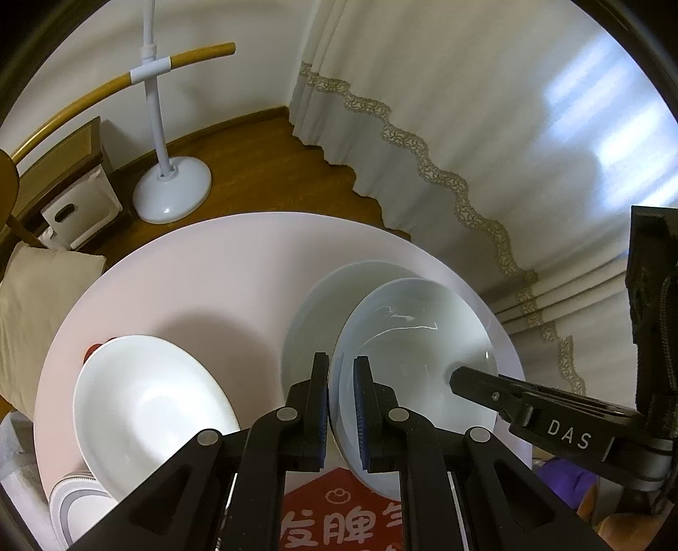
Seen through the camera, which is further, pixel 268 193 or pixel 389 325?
pixel 268 193

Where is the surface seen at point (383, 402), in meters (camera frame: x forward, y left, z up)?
(0.089, -0.015, -0.039)

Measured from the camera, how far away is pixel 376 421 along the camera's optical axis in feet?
0.258

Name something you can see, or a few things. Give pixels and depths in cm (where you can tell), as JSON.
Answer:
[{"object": "round bench", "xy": [204, 271]}, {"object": "pale plate", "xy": [407, 348], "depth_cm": 16.3}, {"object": "white bowl", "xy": [148, 403]}]

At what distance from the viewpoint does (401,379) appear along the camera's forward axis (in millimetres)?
160

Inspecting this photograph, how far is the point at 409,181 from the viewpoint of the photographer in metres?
0.891

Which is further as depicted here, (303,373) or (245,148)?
(245,148)

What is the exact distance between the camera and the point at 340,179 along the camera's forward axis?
3.879 ft

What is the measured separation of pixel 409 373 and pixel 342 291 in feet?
0.229

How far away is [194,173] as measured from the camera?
95.3 centimetres

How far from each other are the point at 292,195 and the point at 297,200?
3.6cm

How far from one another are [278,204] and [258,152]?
0.349m

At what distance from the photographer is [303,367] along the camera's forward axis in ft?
0.565

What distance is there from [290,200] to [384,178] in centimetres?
39.7

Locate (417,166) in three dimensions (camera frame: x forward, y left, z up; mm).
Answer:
(823, -262, 443)

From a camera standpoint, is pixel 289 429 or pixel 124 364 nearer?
pixel 289 429

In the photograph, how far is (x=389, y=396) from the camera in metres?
0.093

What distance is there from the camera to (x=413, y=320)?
0.159 meters
